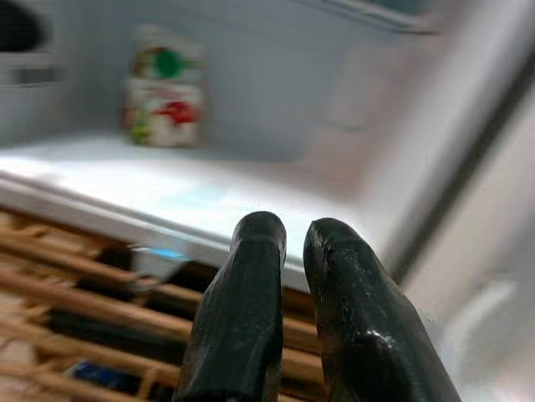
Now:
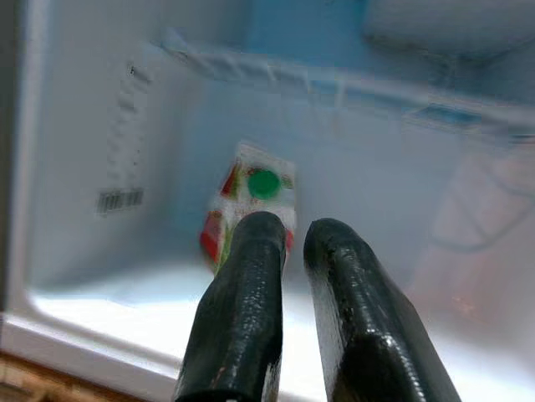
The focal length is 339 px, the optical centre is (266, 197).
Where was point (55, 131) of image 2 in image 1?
out of view
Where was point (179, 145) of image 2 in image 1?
[95, 23]
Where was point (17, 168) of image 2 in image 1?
out of view
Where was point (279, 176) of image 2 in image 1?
[186, 56]
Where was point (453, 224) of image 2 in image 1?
[346, 106]
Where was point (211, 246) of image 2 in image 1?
[127, 119]
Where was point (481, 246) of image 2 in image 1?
[365, 127]
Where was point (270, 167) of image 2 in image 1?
[174, 48]
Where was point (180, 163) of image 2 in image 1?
[100, 42]
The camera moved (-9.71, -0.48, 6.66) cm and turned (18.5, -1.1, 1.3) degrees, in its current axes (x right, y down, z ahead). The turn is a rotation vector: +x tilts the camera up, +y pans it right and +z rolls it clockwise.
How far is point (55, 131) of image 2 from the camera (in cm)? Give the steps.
Same point in image 1: out of view, so can't triangulate
Depth ≈ 20.0 cm
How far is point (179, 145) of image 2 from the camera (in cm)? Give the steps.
Same point in image 1: (95, 23)
Lens distortion: small
With the camera's turn undone = (95, 23) rotated by (-18.5, 1.1, -1.3) degrees = (117, 149)
Parallax in x = 117 - 179 = -62 px
Pixels from centre = 117 - 266 = -149 px
Depth = (focal length × move right - pixels from centre × move ahead) / parallax = (339 × (-9.71) - (-149) × 6.66) / (-62) = (-3291.69 - (-992.34)) / (-62) = -2299.35 / (-62) = 37.1 cm
